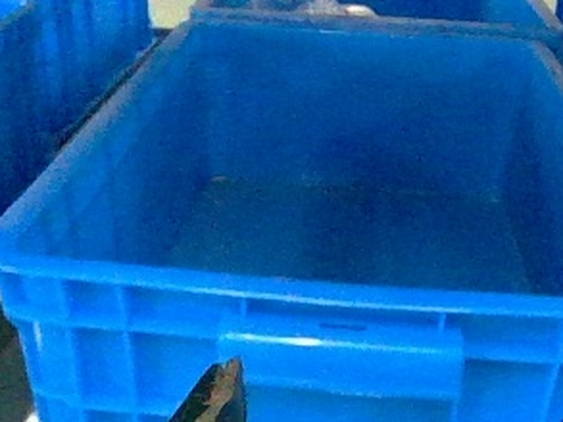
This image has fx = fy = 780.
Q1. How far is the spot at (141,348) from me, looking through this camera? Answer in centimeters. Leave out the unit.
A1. 35

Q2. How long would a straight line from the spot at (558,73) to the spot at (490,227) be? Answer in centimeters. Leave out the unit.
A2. 16

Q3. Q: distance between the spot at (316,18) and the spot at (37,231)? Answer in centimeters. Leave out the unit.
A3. 41

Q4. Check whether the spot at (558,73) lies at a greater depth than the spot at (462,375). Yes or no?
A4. Yes

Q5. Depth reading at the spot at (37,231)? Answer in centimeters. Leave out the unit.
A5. 37

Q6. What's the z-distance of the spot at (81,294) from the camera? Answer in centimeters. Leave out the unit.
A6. 34

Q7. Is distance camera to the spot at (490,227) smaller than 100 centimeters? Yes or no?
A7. Yes

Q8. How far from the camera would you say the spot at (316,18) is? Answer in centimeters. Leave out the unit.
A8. 71

